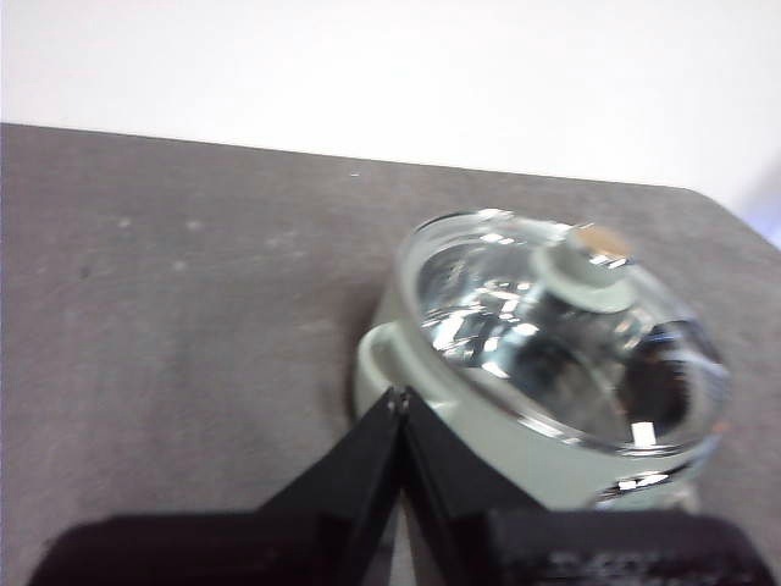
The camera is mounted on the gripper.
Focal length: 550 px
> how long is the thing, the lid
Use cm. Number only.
22.7
